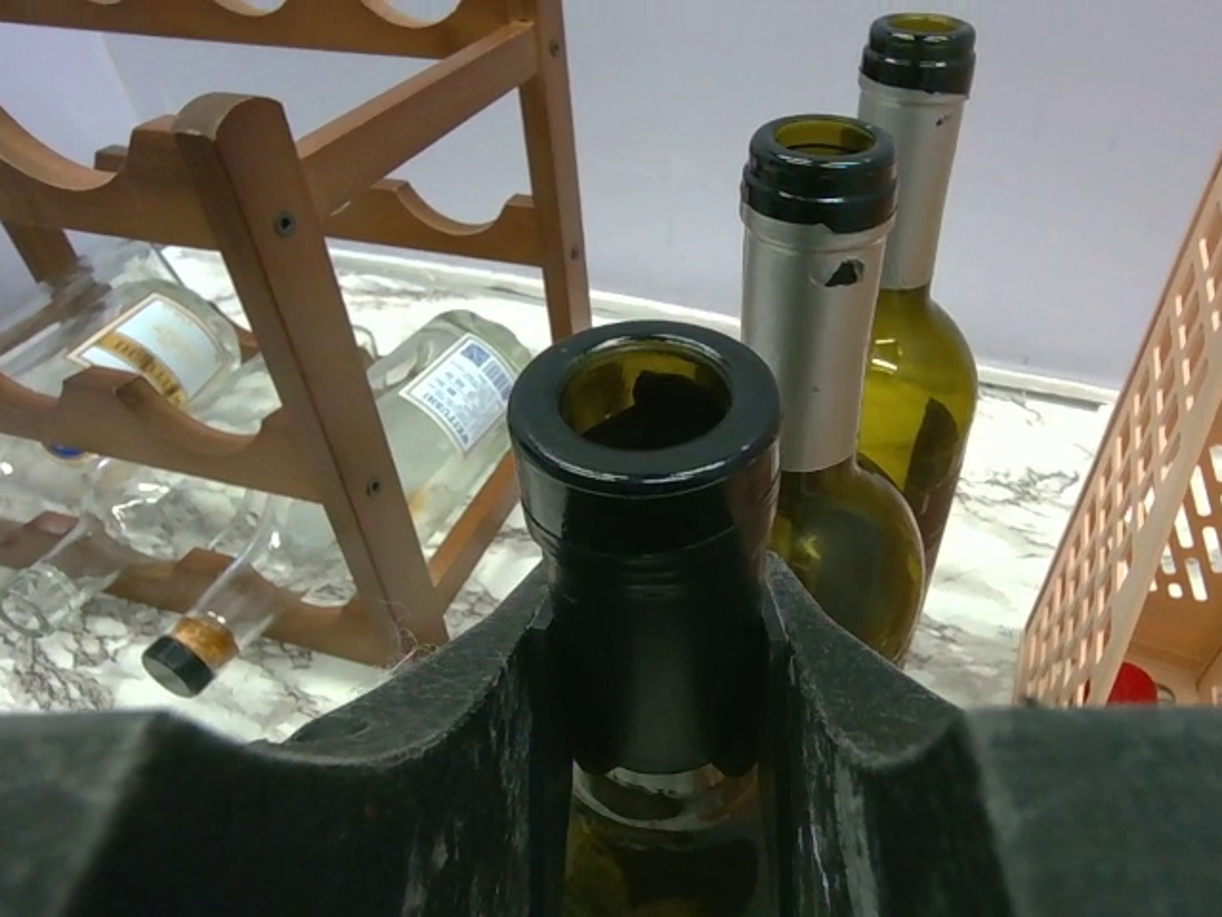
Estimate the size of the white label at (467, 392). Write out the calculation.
Actual size ~ 4.6 cm
Opposite edges: (437, 361), (496, 421)
Apparent size = sqrt((496 - 437)**2 + (421 - 361)**2) = 84 px
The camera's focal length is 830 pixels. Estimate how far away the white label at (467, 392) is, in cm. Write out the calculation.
Distance from the camera = focal length * actual size / apparent size = 830 * 4.6 / 84 = 45.5 cm
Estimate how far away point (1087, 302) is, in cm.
57.1
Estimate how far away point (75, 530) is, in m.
0.397
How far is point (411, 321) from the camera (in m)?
0.658
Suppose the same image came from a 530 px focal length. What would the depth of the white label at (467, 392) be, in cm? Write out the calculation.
Distance from the camera = focal length * actual size / apparent size = 530 * 4.6 / 84 = 29.0 cm
